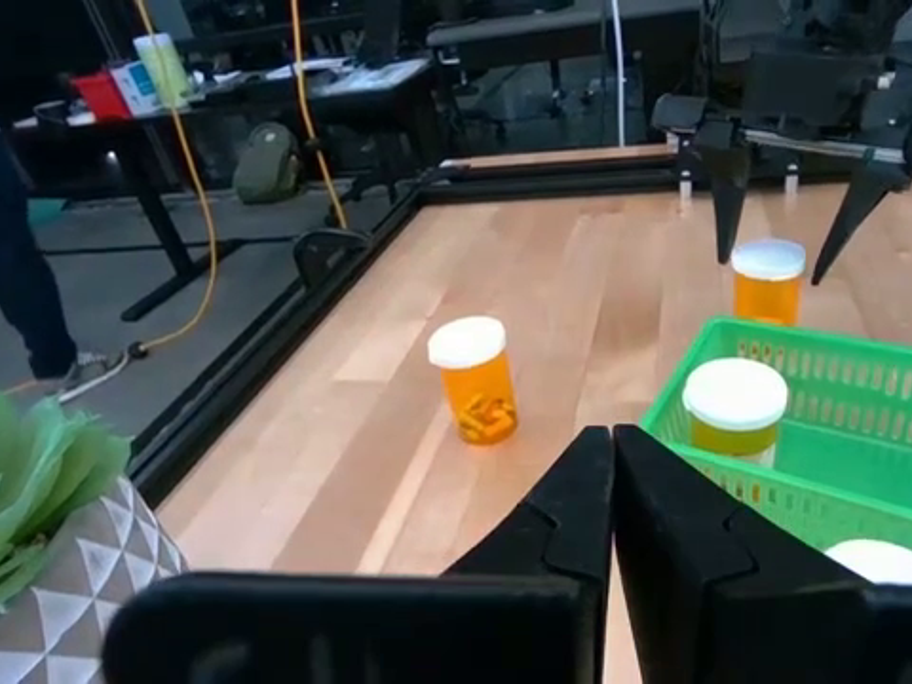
Side to side, the width of the white cap seen at (736,392) is about 4.6 cm.
In the real scene, the small bright green plastic basket seen at (905,468) and the white cap seen at (736,392) are separated by 11.3 cm, point to point.
